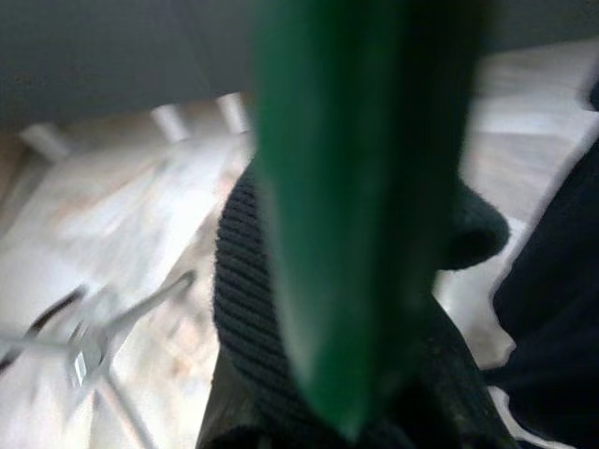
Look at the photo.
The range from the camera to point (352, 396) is 6.3 centimetres.
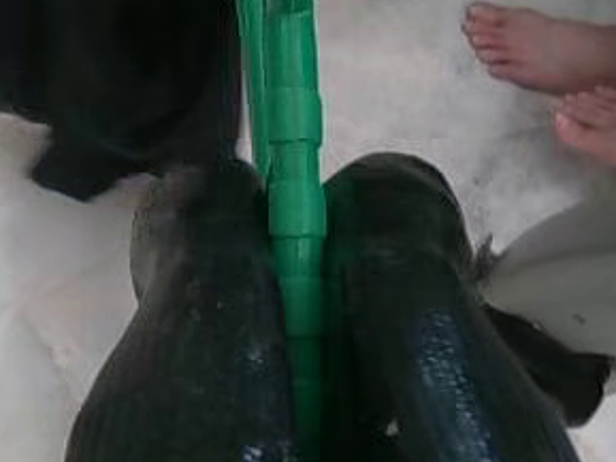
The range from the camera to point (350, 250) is 7.6 centimetres.
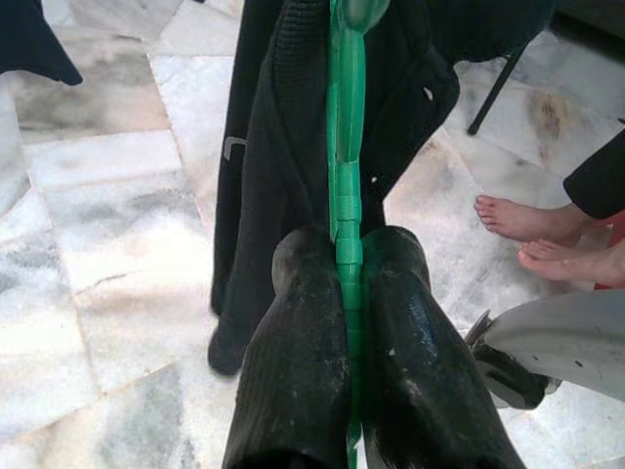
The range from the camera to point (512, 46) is 13.9 centimetres.
